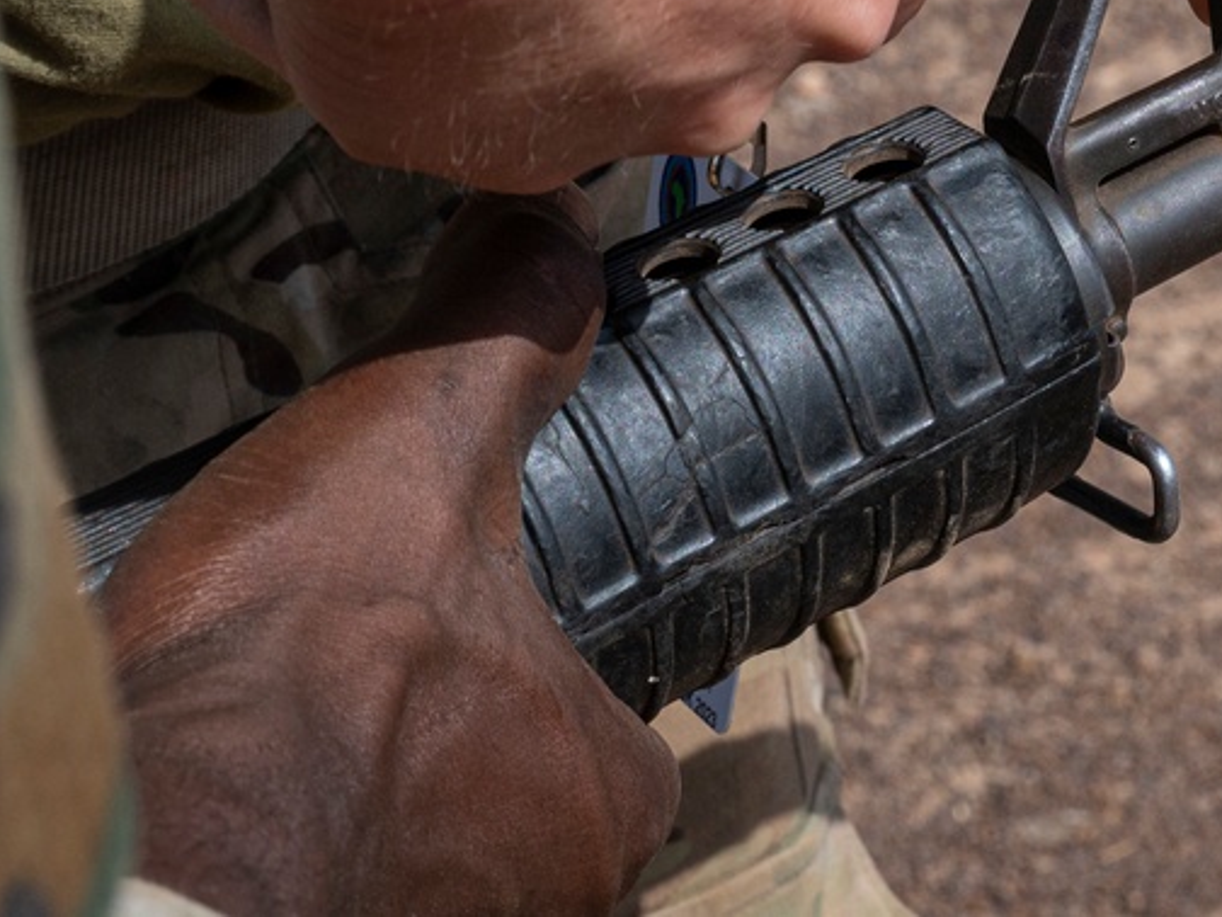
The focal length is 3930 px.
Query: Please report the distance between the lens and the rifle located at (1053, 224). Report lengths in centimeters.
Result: Relative to the camera, the rifle located at (1053, 224) sits at a depth of 68.7 centimeters.
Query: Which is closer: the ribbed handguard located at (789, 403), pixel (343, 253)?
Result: In the comparison between the ribbed handguard located at (789, 403) and pixel (343, 253), the closer to the camera is the ribbed handguard located at (789, 403).
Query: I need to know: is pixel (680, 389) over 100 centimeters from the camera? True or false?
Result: false
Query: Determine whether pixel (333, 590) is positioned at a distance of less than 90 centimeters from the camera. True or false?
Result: true
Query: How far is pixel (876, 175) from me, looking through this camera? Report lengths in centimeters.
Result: Pixel (876, 175) sits 69.0 centimeters from the camera.
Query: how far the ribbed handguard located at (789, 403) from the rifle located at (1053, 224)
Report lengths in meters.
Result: The straight-line distance between the ribbed handguard located at (789, 403) and the rifle located at (1053, 224) is 0.059 meters.
